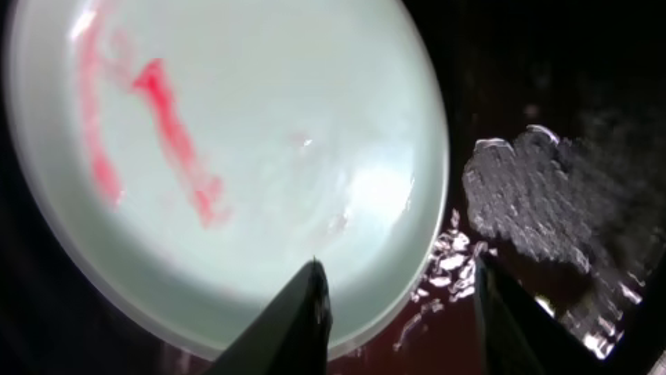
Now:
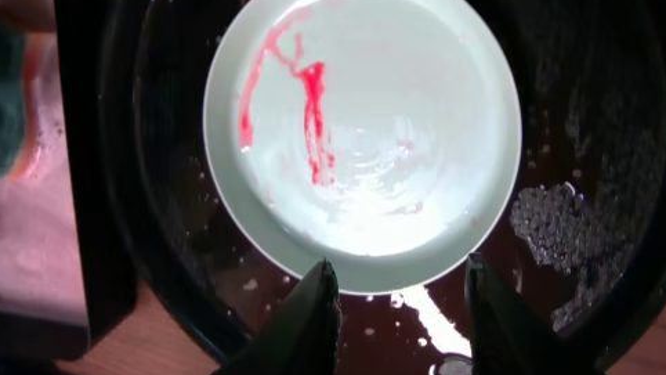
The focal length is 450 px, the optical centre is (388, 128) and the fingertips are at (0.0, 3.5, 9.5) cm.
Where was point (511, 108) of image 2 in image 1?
[414, 37]
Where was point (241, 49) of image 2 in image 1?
[54, 76]
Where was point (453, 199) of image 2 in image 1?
[386, 193]
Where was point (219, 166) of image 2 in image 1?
[87, 239]
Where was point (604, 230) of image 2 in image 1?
[611, 180]
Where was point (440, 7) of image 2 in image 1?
out of view
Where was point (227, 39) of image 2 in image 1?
[25, 74]
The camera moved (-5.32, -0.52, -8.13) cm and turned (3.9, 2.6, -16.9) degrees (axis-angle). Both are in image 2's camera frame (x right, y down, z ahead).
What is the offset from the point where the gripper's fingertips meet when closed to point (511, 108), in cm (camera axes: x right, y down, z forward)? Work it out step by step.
Match in image 1: (414, 37)
Lens distortion: small
With the camera's turn undone = (414, 37) rotated by (-3.9, -2.6, 16.9) degrees = (414, 77)
Shift in x = 414 - 511 = -97 px
Pixels from centre = 414 - 388 = 26 px
Depth = (focal length * move right - pixels from centre * move ahead) / shift = (450 * (-5.32) - 26 * (-8.13)) / (-97) = (-2394 - (-211.38)) / (-97) = -2182.62 / (-97) = 22.5 cm
Right of the camera = (x - centre x) * depth / focal length = (511 - 388) * 22.5 / 450 = 6.2 cm
Down from the camera = (y - centre y) * depth / focal length = (108 - 128) * 22.5 / 450 = -1.0 cm
From the fingertips = (right, down, depth) - fingertips = (6.2, -1.0, 22.5) - (0.0, 3.5, 9.5) = (6.2, -4.5, 13.0) cm
If I closed now, would that point be between the fingertips? no
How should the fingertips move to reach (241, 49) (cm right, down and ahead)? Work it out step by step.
Match in image 1: (54, 76)
Lens distortion: small
With the camera's turn undone = (54, 76) rotated by (-3.9, -2.6, 16.9) degrees = (52, 6)
Shift in x = 52 - 241 = -189 px
Pixels from centre = 52 - 388 = -336 px
Depth = (focal length * move right - pixels from centre * move ahead) / shift = (450 * (-5.32) - (-336) * (-8.13)) / (-189) = (-2394 - 2731.68) / (-189) = -5125.68 / (-189) = 27.1 cm
Right of the camera = (x - centre x) * depth / focal length = (241 - 388) * 27.1 / 450 = -8.9 cm
Down from the camera = (y - centre y) * depth / focal length = (49 - 128) * 27.1 / 450 = -4.8 cm
From the fingertips = (right, down, depth) - fingertips = (-8.9, -4.8, 27.1) - (0.0, 3.5, 9.5) = (-8.9, -8.3, 17.6) cm
If I closed now, would that point be between the fingertips? no
